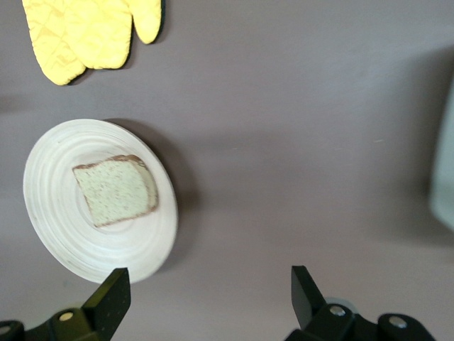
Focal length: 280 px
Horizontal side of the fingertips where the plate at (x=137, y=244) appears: left
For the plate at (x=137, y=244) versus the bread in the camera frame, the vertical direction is down.
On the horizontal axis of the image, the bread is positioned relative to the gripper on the left.
